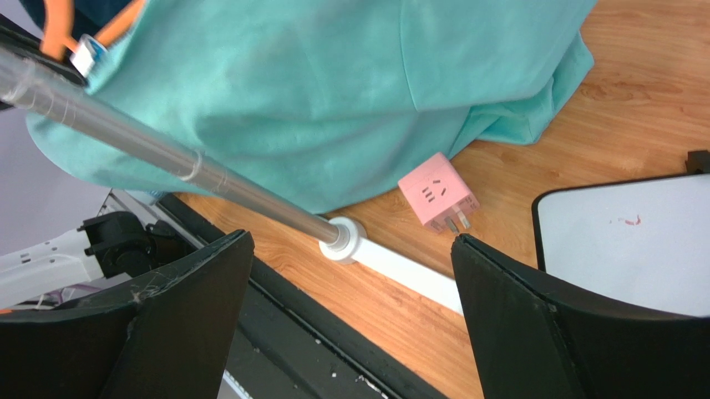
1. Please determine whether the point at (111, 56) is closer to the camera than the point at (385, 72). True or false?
True.
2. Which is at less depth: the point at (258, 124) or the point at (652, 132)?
The point at (258, 124).
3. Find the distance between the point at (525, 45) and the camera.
Approx. 0.281 m.
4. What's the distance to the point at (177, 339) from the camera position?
Approx. 0.089 m.
